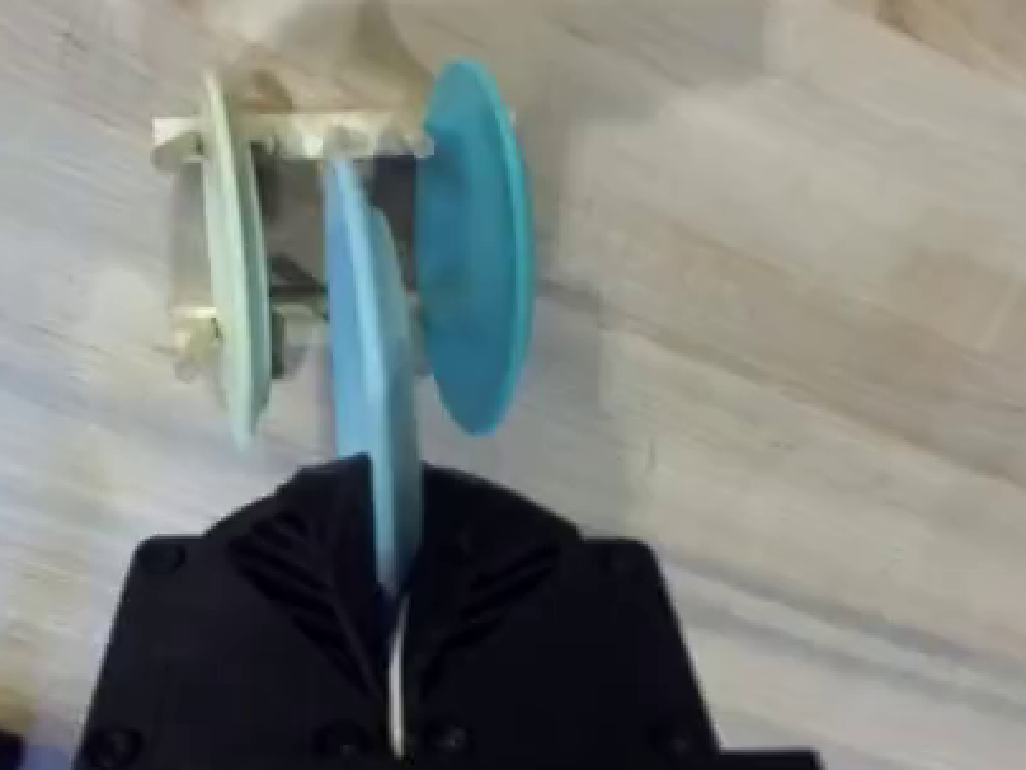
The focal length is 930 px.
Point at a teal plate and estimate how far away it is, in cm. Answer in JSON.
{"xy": [468, 240], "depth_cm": 28.0}
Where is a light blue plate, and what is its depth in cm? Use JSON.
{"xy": [372, 354], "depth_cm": 16.9}
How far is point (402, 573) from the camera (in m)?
0.17
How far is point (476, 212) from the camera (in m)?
0.27
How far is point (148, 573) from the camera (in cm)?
16.3
